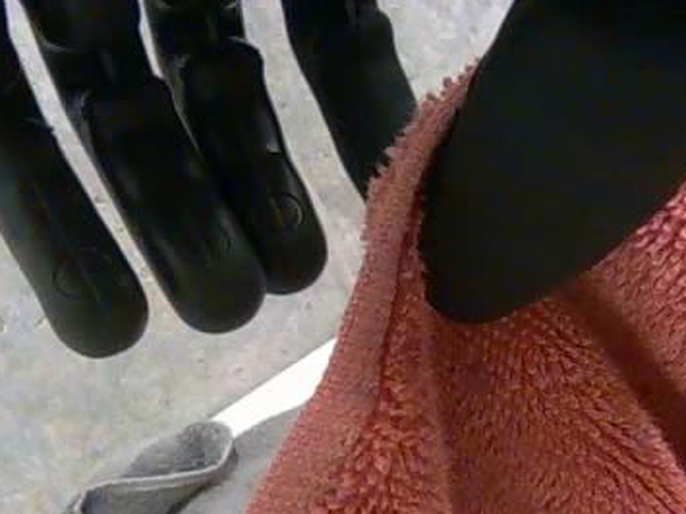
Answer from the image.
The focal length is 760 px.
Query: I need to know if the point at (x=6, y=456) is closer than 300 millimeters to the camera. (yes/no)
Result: no
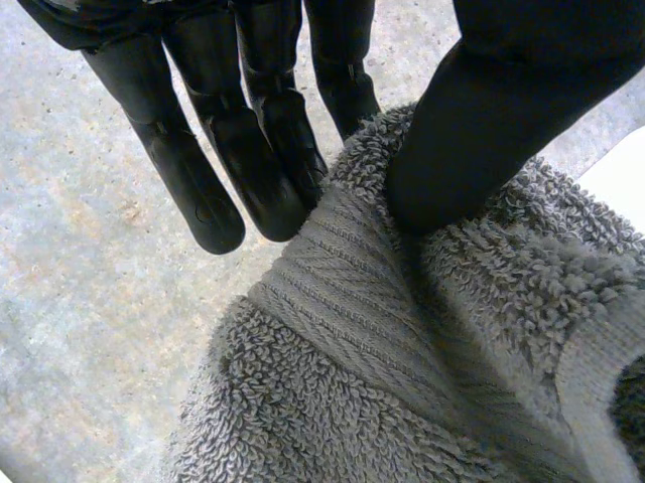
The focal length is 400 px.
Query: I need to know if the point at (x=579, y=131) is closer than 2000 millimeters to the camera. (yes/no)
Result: yes
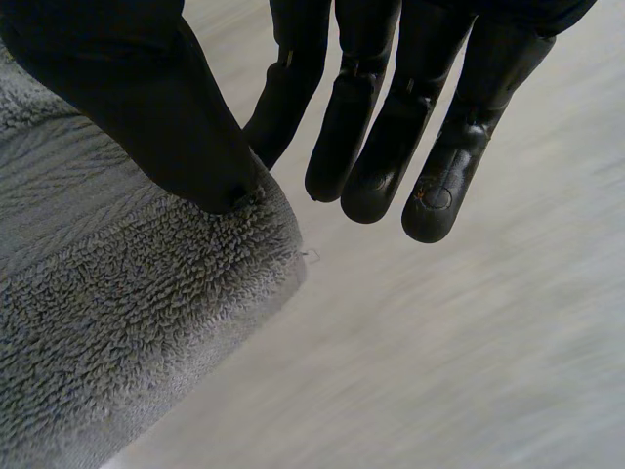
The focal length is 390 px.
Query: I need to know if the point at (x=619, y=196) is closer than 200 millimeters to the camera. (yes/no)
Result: no
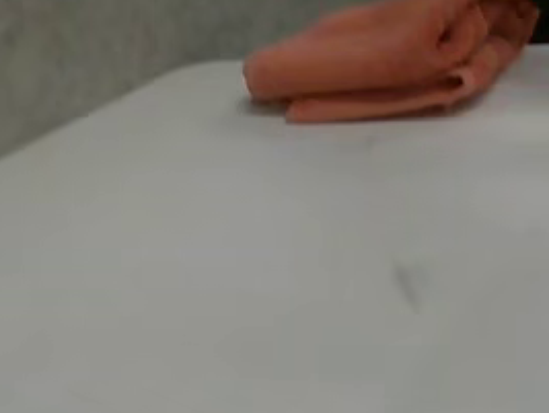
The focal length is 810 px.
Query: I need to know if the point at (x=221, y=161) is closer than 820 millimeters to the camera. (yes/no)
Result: yes
